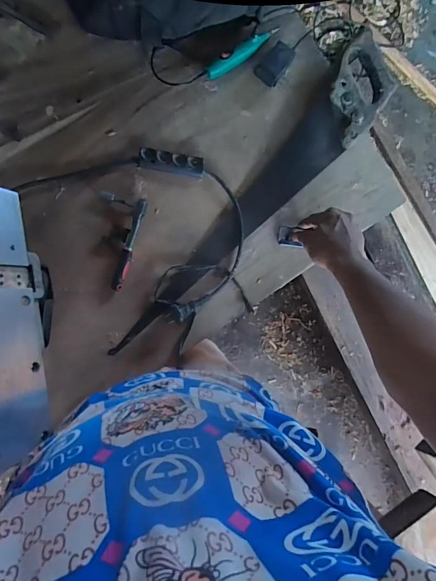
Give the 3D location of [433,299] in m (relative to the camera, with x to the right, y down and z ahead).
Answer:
(0.867, 0.036, 1.489)

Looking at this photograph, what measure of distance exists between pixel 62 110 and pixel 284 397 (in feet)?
3.997

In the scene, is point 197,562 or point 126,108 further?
point 126,108

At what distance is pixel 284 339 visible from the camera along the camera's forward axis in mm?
1454

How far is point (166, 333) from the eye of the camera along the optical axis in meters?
0.605

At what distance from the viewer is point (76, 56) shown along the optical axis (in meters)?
0.594

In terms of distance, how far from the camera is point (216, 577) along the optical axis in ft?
0.687

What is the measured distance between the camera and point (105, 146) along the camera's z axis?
1.969ft

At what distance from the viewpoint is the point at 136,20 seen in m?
0.559

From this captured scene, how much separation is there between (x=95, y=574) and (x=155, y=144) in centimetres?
57.3

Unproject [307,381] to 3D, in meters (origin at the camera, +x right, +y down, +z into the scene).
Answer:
(0.352, 0.361, 1.465)

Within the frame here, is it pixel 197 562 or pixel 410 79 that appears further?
pixel 410 79

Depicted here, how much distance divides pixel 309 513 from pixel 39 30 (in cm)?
74.2

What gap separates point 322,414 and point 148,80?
130.9cm

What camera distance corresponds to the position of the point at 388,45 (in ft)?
5.165

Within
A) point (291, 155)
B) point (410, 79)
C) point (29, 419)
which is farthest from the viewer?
point (410, 79)

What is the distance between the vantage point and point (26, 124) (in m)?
0.577

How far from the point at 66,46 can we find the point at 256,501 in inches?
27.09

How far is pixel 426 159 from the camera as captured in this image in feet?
5.280

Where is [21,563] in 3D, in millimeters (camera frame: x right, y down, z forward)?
(-130, 181, 245)

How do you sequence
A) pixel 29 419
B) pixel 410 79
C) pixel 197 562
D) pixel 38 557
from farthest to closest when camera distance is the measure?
pixel 410 79 > pixel 29 419 > pixel 38 557 > pixel 197 562

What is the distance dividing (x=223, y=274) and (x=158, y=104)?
30.6cm

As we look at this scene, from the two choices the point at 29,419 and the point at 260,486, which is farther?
the point at 29,419
